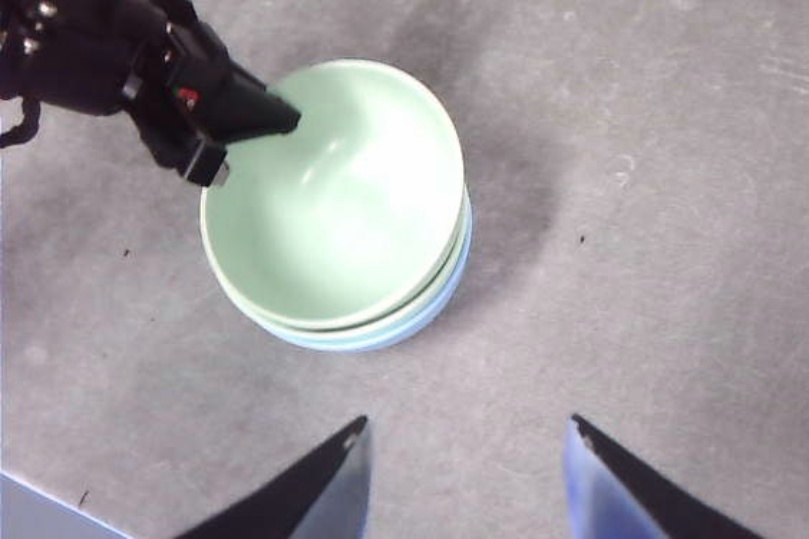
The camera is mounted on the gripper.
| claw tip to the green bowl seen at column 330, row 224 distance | 259 millimeters |
